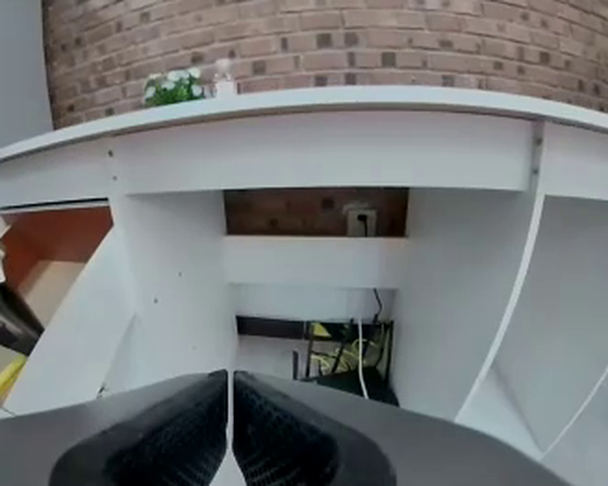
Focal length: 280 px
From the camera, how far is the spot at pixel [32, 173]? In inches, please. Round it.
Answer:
11in
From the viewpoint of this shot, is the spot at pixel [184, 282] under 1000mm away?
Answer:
yes
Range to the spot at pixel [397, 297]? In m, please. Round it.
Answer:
0.84m
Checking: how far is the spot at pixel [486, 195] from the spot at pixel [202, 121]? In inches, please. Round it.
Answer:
16in
